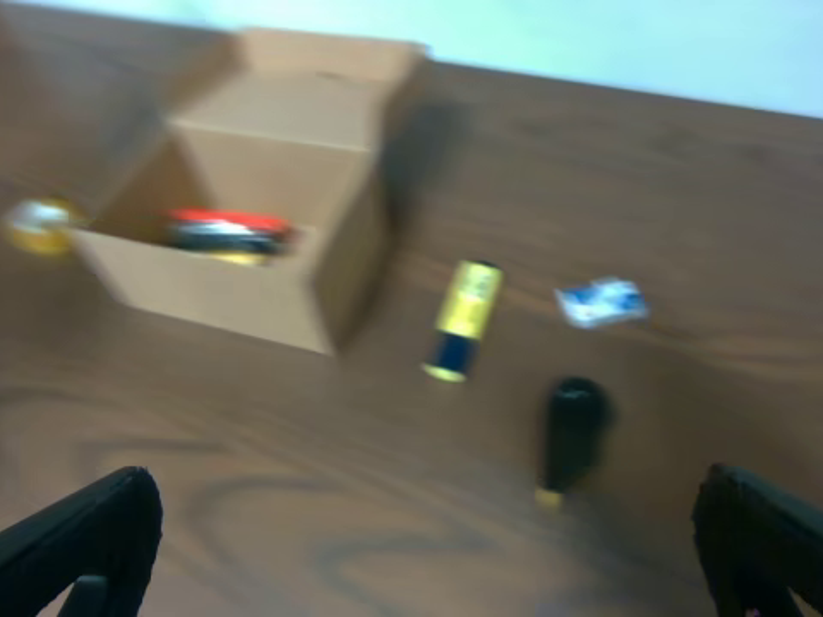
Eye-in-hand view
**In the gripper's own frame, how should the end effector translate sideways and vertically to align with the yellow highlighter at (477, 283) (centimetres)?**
right 4.5 centimetres and down 10.3 centimetres

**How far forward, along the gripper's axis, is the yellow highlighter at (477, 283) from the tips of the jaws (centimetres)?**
35.6 centimetres

